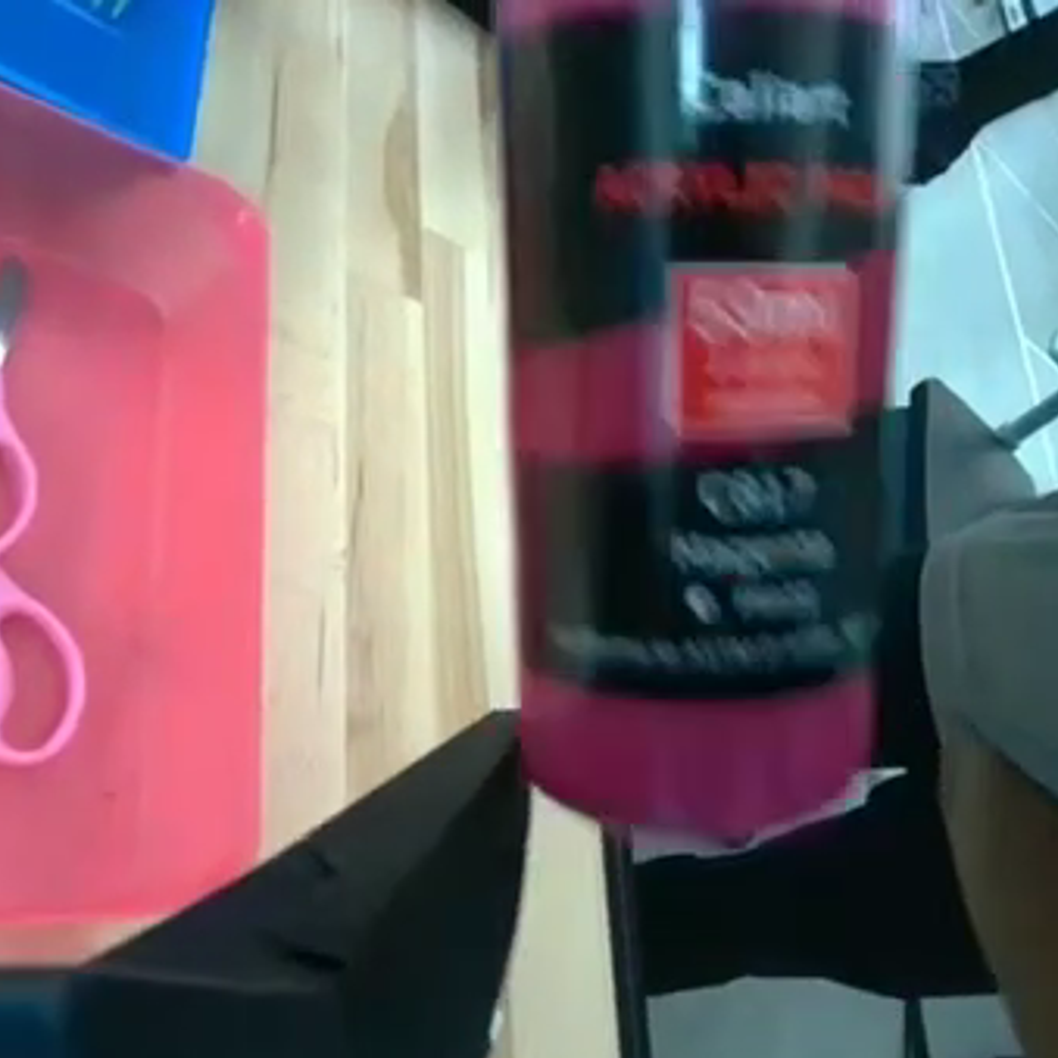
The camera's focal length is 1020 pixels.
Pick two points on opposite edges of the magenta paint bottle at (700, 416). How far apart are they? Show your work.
True span ≈ 2.8 cm
Edges: (514, 423), (879, 410)
Span in pixels = √((879 − 514)² + (423 − 410)²) = 365 px
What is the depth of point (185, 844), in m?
0.321
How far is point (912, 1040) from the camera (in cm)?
210.9
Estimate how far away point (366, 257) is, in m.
0.495
